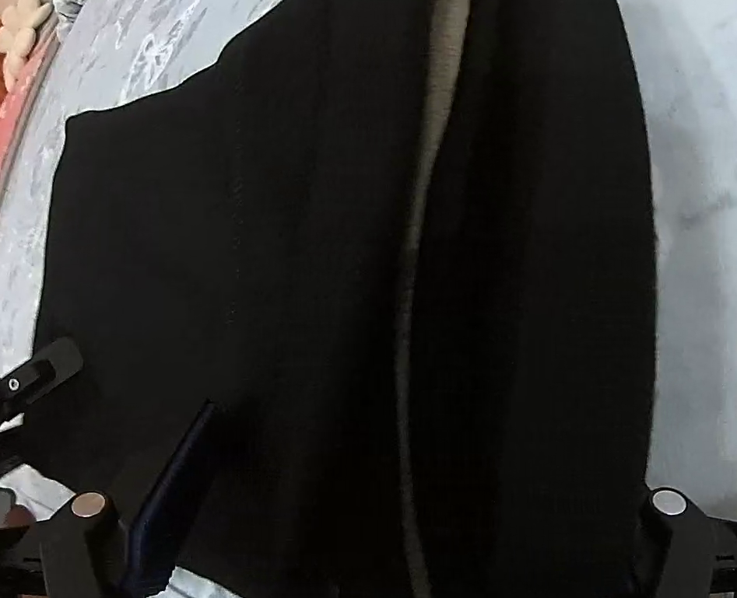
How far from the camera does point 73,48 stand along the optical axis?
0.720m

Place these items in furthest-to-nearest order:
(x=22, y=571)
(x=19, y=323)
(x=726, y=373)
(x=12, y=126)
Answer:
(x=12, y=126) → (x=19, y=323) → (x=726, y=373) → (x=22, y=571)

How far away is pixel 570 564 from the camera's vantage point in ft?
0.225

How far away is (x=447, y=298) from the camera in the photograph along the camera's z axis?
9.9 centimetres

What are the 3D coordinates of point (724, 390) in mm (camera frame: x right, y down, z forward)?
(78, 21, 84)

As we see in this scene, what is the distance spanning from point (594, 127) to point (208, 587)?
0.201 metres

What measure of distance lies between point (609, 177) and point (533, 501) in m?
0.061

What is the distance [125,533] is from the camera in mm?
68

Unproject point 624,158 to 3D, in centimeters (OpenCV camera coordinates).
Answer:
(4.9, -2.6, 8.0)

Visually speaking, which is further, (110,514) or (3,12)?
(3,12)

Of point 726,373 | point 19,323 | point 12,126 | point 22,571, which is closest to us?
point 22,571

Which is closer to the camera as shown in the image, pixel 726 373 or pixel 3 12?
pixel 726 373

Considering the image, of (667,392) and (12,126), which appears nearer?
(667,392)

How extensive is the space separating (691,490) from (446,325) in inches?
2.70

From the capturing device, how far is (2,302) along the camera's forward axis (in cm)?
54.4

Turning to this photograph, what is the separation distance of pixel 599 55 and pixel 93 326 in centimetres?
22.4

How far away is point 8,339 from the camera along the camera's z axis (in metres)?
0.475

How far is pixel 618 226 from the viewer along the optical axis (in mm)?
79

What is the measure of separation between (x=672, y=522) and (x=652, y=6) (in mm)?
139

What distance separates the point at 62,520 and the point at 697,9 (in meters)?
0.198

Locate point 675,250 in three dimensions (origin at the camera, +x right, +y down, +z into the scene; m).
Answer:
(0.072, -0.011, 0.097)

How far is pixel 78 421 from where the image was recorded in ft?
0.644

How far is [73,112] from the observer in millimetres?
505
